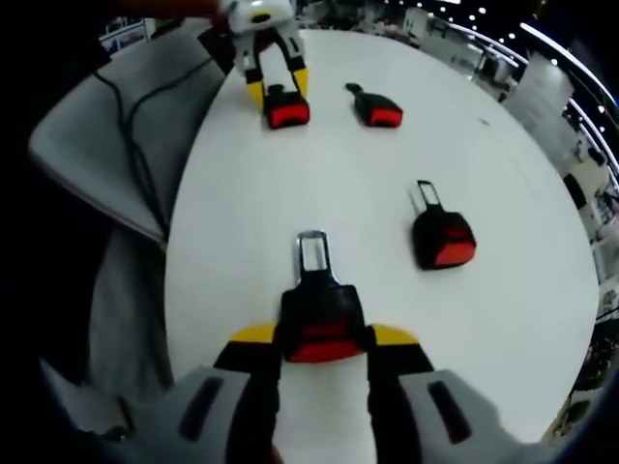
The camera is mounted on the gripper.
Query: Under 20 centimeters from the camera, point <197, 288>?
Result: yes
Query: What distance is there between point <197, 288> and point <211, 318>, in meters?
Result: 0.026 meters
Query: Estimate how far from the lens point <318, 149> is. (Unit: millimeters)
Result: 208 millimeters
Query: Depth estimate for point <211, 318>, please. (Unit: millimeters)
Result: 127 millimeters
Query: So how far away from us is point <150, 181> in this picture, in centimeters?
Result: 15.5 centimeters
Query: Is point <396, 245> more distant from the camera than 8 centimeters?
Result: yes
